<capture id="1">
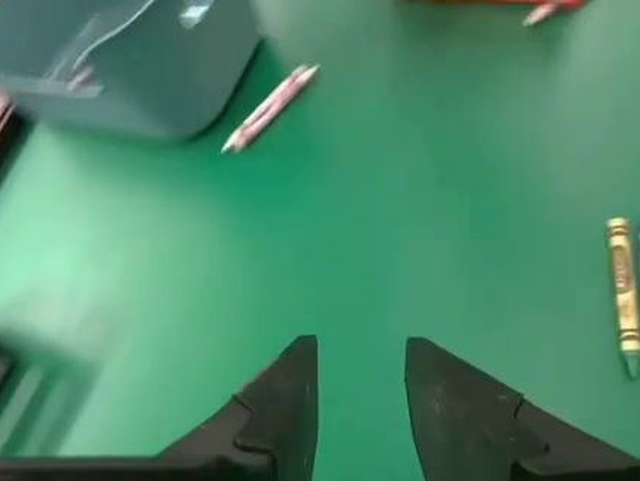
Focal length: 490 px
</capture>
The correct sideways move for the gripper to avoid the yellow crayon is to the left.
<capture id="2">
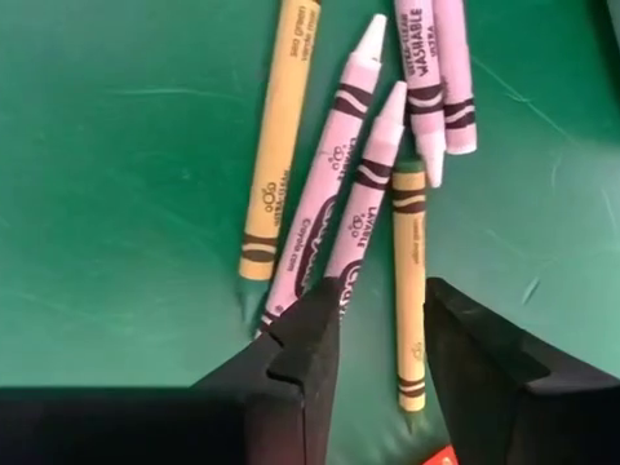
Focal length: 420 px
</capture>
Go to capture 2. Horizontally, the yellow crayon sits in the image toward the right.
